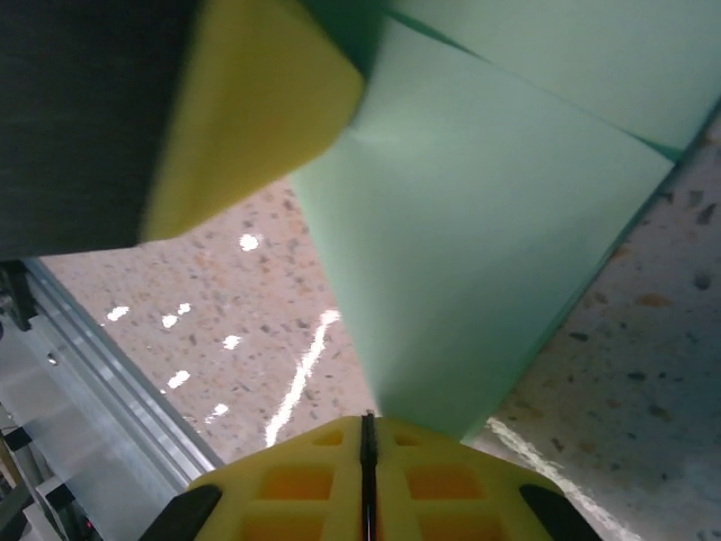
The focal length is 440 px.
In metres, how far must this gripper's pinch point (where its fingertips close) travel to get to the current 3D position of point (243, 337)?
0.062

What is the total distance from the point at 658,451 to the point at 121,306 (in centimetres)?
19.9

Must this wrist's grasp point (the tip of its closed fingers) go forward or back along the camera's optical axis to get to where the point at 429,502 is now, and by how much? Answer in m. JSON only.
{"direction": "back", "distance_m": 0.034}

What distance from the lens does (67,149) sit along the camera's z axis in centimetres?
4.5

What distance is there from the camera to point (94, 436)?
1.170 feet

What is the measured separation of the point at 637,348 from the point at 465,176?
3.8 cm

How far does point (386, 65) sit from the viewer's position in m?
0.072

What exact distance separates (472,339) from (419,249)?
1.9 centimetres

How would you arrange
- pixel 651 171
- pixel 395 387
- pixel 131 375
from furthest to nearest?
pixel 131 375 → pixel 395 387 → pixel 651 171

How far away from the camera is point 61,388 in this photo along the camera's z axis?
1.157 ft

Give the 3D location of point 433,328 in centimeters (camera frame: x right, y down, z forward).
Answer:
(1.4, 1.0, 8.5)

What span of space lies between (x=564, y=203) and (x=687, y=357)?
0.028m

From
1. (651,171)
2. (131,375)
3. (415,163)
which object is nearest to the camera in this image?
(651,171)

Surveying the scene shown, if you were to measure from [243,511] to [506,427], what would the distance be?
0.180ft

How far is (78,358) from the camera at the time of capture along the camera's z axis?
0.920 ft

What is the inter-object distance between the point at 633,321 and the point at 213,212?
0.064 m

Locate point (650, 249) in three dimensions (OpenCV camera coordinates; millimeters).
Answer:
(40, -4, 60)

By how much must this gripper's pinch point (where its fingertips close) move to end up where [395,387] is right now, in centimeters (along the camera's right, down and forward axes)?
(0.6, -1.0, 0.5)

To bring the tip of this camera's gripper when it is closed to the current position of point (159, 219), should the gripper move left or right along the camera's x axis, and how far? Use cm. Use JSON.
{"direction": "left", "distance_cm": 2.7}

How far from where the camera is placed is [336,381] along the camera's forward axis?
118 mm

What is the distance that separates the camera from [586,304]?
0.226ft

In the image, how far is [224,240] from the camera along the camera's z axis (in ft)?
0.404

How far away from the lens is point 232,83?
0.154 ft

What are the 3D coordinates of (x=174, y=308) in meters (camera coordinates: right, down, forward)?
(-0.069, 0.012, 0.162)

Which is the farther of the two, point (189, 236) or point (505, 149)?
point (189, 236)

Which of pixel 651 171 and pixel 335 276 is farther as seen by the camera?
pixel 335 276

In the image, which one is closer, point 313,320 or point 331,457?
point 331,457
